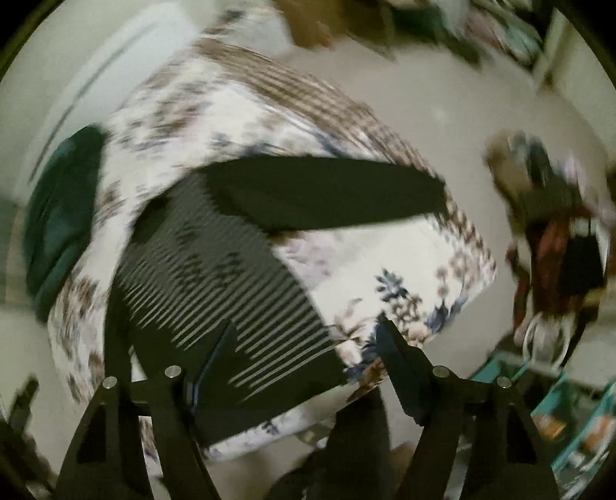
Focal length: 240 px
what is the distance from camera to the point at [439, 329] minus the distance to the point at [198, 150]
approx. -14.8 centimeters

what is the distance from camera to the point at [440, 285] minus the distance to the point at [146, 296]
approx. -9.9 centimeters

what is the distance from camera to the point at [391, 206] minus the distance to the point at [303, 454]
approx. -36.4 centimeters

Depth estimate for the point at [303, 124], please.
approx. 45.4 centimeters

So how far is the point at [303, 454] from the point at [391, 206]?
approx. 99.9 centimeters

